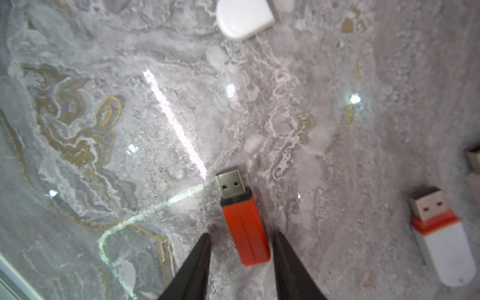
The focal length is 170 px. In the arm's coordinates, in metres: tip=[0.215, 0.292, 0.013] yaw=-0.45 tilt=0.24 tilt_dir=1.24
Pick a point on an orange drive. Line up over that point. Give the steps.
Orange drive: pixel (243, 218)
Spot straight below the gripper: (241, 243)
Error right in the image ≈ 0.002 m
Error up in the image ≈ 0.020 m
Image right, in the arm's axes = (cos(yaw), sin(yaw)) = (cos(-0.45), sin(-0.45)) = (0.900, -0.435)
Image up, in the arm's axes = (-sin(yaw), cos(yaw)) = (0.435, 0.900)
Move = error right * image right + error up * image up = 0.002 * (0.900, -0.435) + 0.020 * (0.435, 0.900) = (0.010, 0.017) m
New position = tip + move = (0.215, 0.292) + (0.010, 0.017) = (0.225, 0.309) m
Length of the move = sqrt(0.010^2 + 0.017^2) = 0.01972 m
Lined up before moving (within 0.02 m)? 0.01972 < 0.02, so yes
